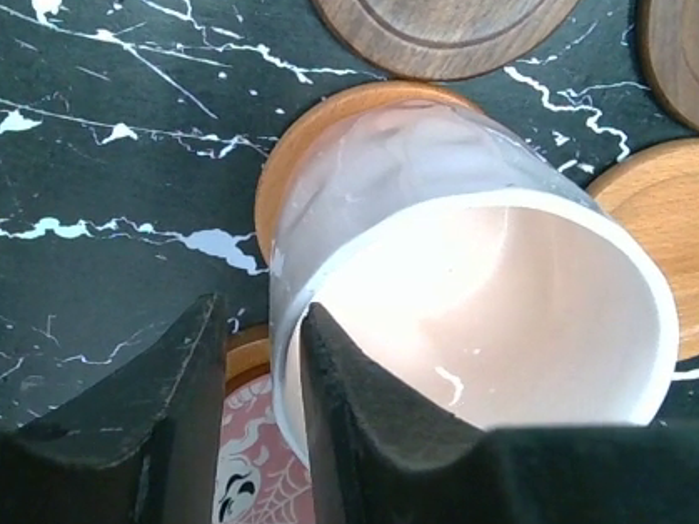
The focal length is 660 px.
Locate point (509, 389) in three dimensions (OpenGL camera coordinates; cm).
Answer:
(4.1, -3.3, -17.8)

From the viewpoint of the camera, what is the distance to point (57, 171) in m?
0.209

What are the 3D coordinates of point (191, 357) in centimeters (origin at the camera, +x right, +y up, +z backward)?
(-2.5, -1.5, -10.3)

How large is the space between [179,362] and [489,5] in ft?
0.492

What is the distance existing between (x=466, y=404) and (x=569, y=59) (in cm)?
11.5

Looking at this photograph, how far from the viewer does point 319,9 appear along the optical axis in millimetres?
192

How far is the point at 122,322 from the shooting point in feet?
0.787

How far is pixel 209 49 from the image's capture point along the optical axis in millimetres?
198

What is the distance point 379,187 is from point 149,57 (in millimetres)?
106

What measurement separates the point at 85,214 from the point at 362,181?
0.122 meters

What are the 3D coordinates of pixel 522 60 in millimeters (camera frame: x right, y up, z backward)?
(55, 64, -213)

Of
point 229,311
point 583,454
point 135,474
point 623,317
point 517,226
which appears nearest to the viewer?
point 583,454

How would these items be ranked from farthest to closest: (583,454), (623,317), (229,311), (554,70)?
1. (229,311)
2. (554,70)
3. (623,317)
4. (583,454)

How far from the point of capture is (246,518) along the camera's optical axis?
18.7 cm

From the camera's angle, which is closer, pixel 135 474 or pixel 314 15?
pixel 135 474

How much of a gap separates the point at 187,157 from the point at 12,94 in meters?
0.059

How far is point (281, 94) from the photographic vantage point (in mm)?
208

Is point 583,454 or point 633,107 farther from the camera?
point 633,107

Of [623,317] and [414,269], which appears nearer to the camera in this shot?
[623,317]

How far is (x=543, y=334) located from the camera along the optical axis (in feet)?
0.576

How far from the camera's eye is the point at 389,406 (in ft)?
0.289

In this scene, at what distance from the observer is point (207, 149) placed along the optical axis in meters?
0.213

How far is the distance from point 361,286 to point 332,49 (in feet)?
0.244
